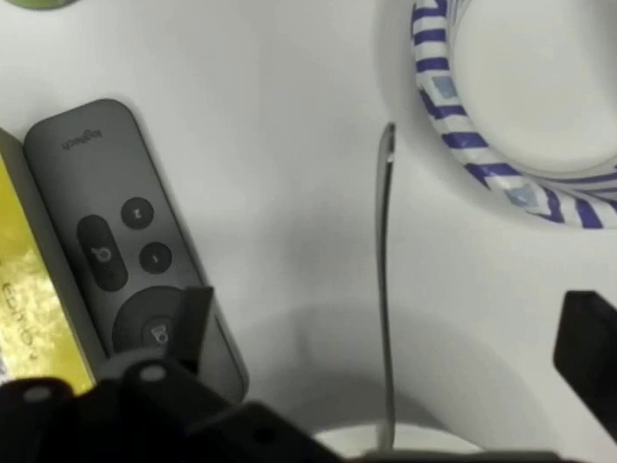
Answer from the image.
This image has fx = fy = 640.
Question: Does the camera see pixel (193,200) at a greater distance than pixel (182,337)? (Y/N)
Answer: Y

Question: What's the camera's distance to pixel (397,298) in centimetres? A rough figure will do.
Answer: approximately 28 cm

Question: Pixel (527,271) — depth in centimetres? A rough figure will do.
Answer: approximately 29 cm

